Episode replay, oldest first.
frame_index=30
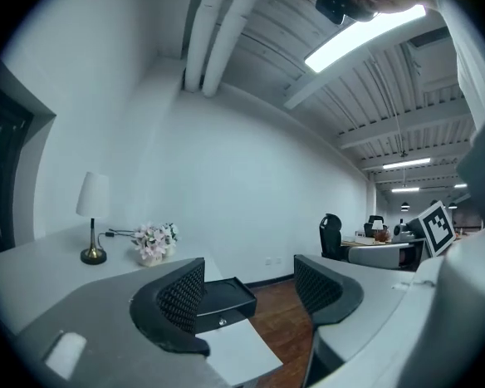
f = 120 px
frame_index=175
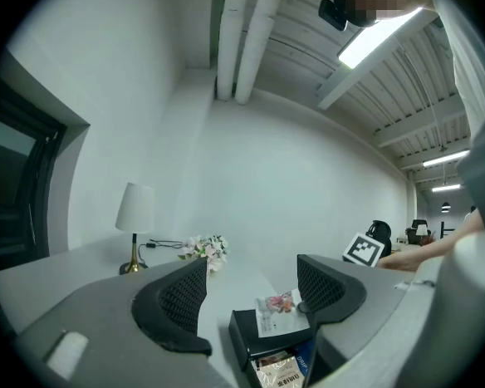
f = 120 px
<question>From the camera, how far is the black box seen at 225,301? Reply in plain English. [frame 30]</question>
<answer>Roughly 30 cm.</answer>
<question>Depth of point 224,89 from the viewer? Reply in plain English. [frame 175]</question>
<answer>It's about 111 cm away.</answer>
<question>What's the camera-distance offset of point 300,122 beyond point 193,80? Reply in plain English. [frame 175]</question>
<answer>Looks like 38 cm.</answer>
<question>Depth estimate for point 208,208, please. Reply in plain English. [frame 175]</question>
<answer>Looks like 115 cm.</answer>
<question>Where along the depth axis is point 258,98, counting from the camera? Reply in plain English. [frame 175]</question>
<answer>Somewhere near 131 cm.</answer>
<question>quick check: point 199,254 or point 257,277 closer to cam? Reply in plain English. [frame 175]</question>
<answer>Point 199,254.</answer>
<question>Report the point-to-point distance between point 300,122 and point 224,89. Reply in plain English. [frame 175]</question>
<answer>That's roughly 99 cm.</answer>
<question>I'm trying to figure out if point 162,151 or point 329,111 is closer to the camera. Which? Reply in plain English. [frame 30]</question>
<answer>Pretty sure it's point 162,151.</answer>
